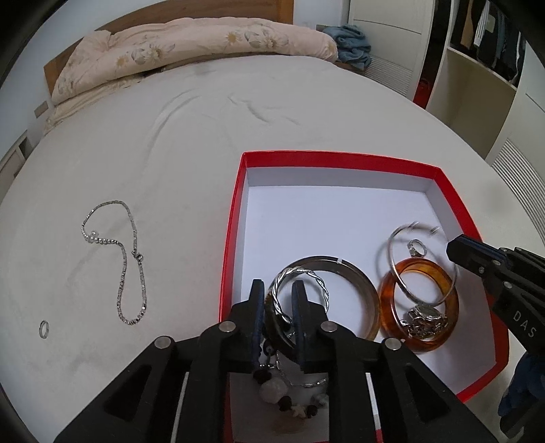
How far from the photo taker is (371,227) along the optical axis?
0.514 ft

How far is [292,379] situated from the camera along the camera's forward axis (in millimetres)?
96

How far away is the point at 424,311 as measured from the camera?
0.366 ft

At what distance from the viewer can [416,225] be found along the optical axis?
0.523 feet

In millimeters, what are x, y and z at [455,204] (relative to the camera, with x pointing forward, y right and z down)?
(146, 173, -24)

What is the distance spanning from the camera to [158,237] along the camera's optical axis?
0.15 metres

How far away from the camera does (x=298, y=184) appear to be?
184 mm

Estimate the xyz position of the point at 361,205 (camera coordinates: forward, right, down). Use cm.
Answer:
(17.0, 7.4, -2.0)

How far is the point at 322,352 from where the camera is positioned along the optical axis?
64 mm

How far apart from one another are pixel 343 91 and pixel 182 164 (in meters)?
0.42

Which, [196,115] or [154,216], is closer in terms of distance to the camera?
[154,216]

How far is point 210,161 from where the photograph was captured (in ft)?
0.69

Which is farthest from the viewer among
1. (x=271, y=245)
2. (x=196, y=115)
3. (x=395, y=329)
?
(x=196, y=115)

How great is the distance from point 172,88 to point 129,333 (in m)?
0.59

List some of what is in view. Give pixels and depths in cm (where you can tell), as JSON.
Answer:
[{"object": "watch", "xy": [426, 317], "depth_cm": 10.8}, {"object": "brown bangle", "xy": [361, 283]}, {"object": "flowered quilt", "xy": [191, 48]}, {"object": "beaded bracelet", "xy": [290, 395]}, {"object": "blue cloth", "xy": [351, 44]}, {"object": "small ring", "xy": [417, 247]}]

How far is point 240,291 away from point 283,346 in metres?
0.04

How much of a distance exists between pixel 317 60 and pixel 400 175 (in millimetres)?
904

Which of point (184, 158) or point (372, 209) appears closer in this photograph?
point (372, 209)
